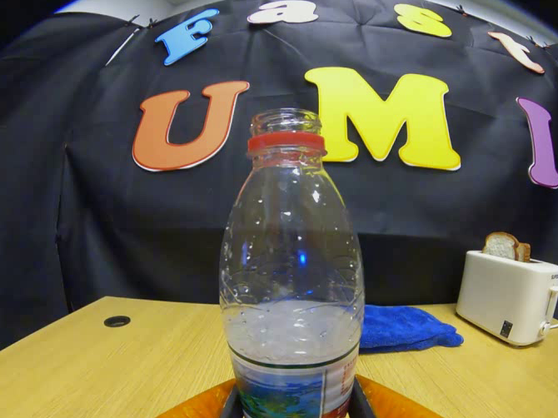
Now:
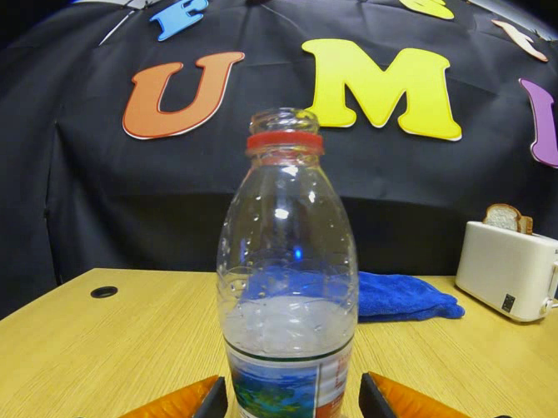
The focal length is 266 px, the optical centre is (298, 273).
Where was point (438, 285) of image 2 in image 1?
[438, 314]
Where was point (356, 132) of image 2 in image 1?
[358, 166]
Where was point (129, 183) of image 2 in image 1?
[140, 214]
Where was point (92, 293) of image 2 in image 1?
[104, 322]
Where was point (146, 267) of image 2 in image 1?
[158, 298]
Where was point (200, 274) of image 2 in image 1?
[210, 306]
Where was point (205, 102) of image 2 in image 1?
[212, 135]
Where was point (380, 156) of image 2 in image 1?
[381, 190]
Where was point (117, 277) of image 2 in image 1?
[129, 307]
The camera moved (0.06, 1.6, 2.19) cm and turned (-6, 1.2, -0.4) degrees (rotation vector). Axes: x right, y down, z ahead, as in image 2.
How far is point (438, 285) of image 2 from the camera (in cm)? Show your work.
Match in image 1: (438, 314)
Lens distortion: too large to triangulate
Depth by eye ≈ 45.8 cm
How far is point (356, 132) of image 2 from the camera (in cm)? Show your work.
Match in image 1: (358, 166)
Lens distortion: too large to triangulate
Depth by eye ≈ 40.6 cm
